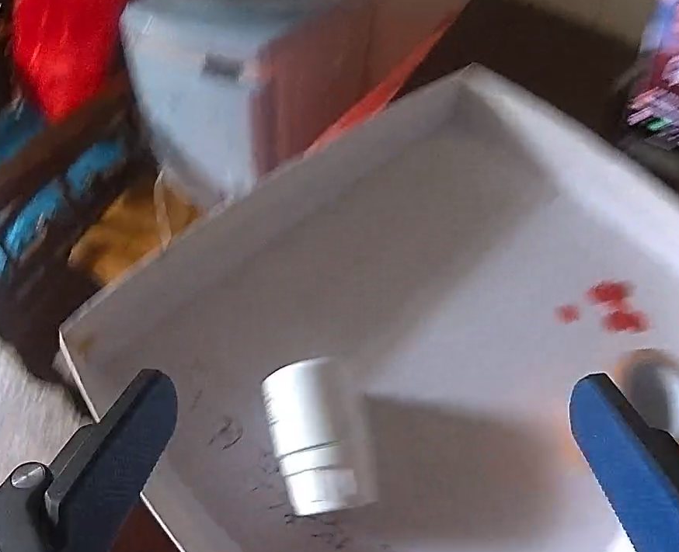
[INFO] depth margin the surface at (436, 466) over the surface at (621, 385) (cm): 2.9
[INFO] depth margin the surface at (220, 444) over the surface at (300, 460) (cm): 3.0
[INFO] depth margin the surface at (80, 265) over the surface at (485, 88) (cm): 42.6
